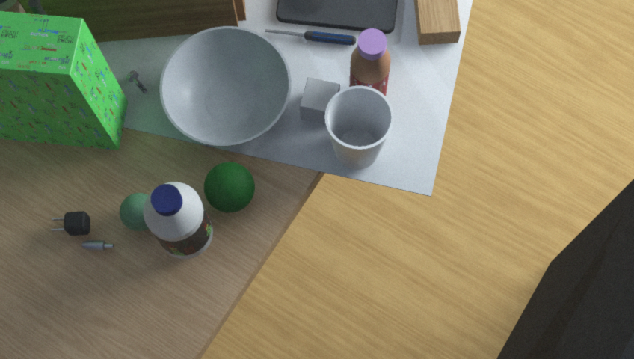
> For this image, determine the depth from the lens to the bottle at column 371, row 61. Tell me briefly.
Roughly 35.1 in from the viewpoint.
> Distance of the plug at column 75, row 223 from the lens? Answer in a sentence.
The depth is 36.9 in.
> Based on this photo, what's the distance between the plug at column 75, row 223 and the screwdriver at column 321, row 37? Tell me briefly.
Approximately 14.2 in.
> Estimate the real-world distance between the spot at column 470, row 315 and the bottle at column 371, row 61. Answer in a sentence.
My estimate is 34.1 in.
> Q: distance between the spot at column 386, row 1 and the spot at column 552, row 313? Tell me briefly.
20.1 in
